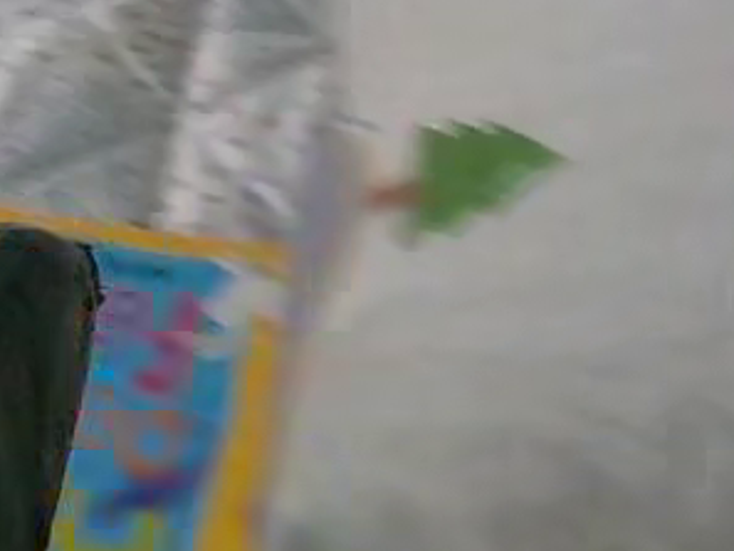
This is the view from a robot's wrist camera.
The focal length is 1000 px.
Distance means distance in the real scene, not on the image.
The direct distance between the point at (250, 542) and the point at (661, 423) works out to 14.9 centimeters.
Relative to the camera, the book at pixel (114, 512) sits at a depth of 32.8 centimeters.
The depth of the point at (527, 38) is 28.5 centimeters.
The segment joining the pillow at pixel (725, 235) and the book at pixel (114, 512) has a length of 20.8 centimeters.
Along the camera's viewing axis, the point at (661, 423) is 23.1 centimeters out.
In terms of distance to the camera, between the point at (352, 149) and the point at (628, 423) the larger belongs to the point at (352, 149).
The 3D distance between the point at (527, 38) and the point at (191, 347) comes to 16.8 centimeters.
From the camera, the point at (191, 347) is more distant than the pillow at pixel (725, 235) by 13.8 centimeters.
